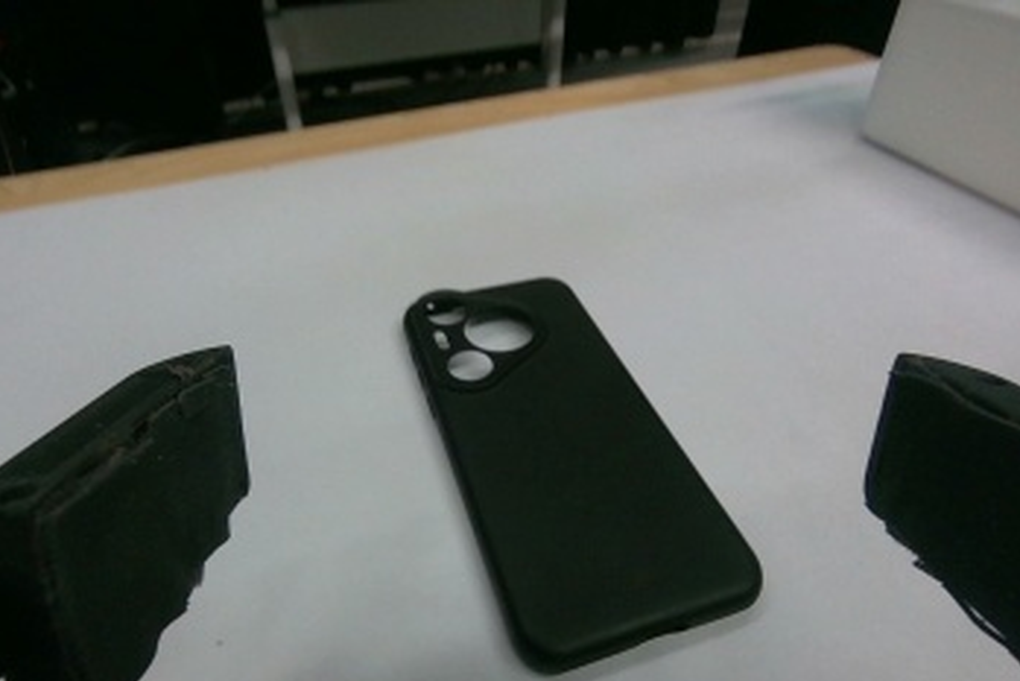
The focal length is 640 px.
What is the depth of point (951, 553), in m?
0.078
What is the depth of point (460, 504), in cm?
21.3
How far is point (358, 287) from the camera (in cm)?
30.1
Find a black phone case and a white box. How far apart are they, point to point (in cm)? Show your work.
Black phone case: at (618, 559), depth ~ 18.8 cm
White box: at (995, 97), depth ~ 35.1 cm
Gap across the image ~ 31.6 cm
Depth gap = 35.1 - 18.8 = 16.3 cm
Total distance = sqrt(gap across the image**2 + depth gap**2) = sqrt(31.6**2 + 16.3**2) = 35.6 cm
